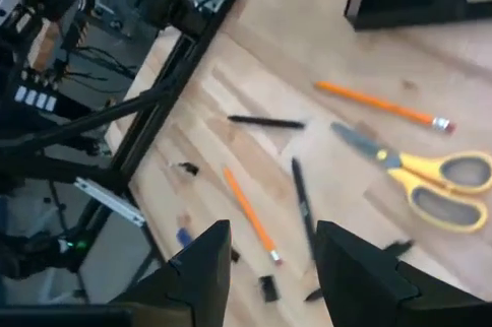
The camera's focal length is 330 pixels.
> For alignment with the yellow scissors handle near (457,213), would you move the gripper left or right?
Right.
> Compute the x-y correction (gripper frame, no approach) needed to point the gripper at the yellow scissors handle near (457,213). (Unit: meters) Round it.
0.19 meters to the right / 0.09 meters down.
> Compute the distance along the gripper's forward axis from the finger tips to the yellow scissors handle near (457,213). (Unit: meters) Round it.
0.19 meters.
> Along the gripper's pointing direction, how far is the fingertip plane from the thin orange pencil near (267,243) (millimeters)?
298 millimeters.
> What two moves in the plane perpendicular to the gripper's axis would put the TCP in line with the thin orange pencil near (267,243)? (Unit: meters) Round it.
0.02 meters to the right / 0.18 meters down.
